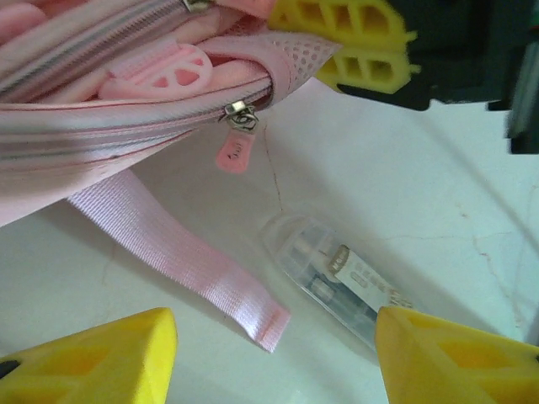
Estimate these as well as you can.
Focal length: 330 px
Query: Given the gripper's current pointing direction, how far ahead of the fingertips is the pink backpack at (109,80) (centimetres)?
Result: 4.1
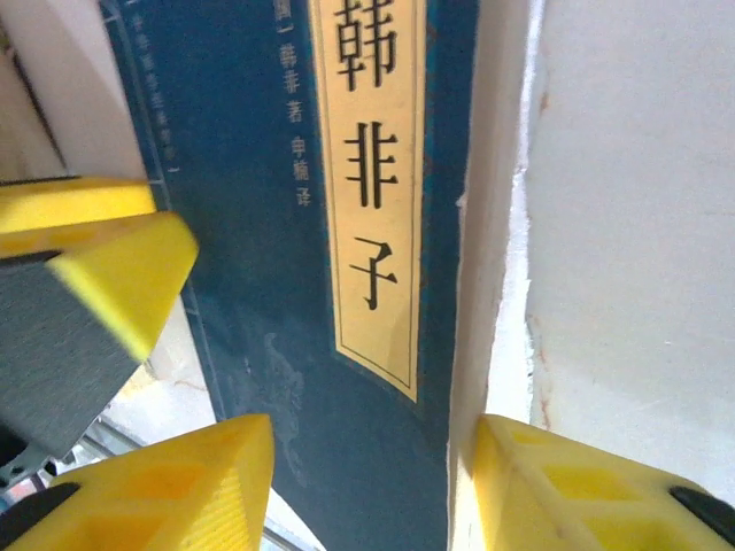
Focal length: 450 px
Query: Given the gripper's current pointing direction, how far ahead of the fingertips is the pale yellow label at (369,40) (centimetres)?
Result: 2.7
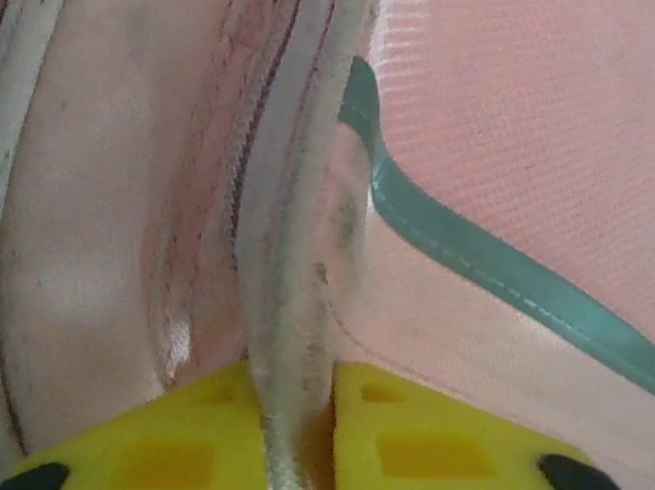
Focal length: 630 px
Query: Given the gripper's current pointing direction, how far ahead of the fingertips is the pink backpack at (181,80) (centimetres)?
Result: 3.8
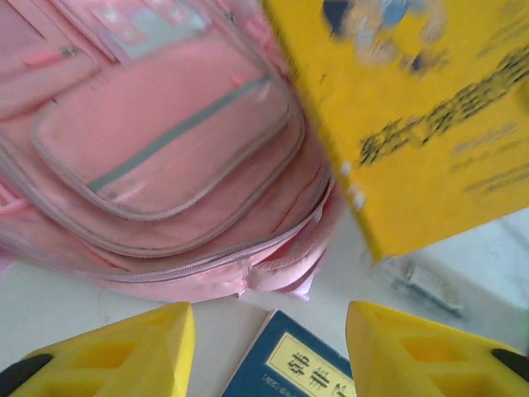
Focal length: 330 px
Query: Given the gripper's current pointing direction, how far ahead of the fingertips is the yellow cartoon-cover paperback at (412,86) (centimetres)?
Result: 12.1
